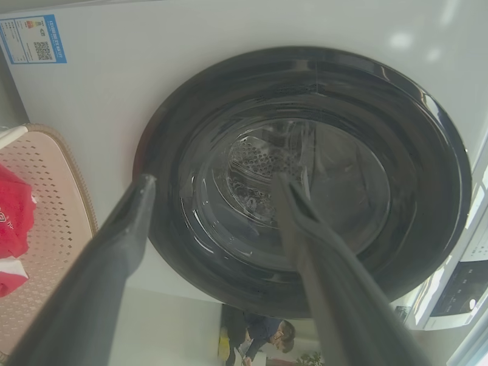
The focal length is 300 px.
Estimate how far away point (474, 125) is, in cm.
36.8
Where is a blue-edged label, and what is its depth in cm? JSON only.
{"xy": [27, 32], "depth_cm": 43.3}
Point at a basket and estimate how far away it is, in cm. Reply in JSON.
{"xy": [30, 149], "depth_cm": 45.0}
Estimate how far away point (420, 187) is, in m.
0.38
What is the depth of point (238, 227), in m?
0.52
